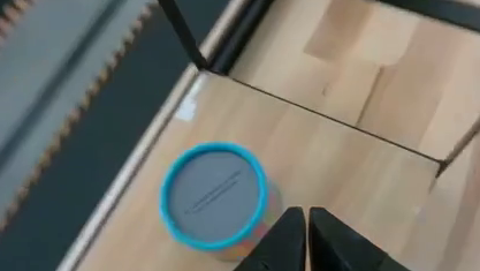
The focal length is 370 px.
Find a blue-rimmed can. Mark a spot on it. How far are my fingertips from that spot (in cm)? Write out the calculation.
Where the fingertips would meet: pixel (307, 223), depth ≈ 11.0 cm
Blue-rimmed can: pixel (219, 196), depth ≈ 20.5 cm
Ahead = object depth − fingertip depth = 20.5 − 11.0 = 9.5 cm
Right of the fingertips ≈ -3.9 cm
Down from the fingertips ≈ 0.2 cm
Straight-line distance = √(ahead² + right² + down²) = √(9.5² + (-3.9)² + 0.2²) = 10.3 cm
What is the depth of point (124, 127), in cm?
132.0
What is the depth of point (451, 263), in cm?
26.9
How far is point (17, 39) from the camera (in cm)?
157.7
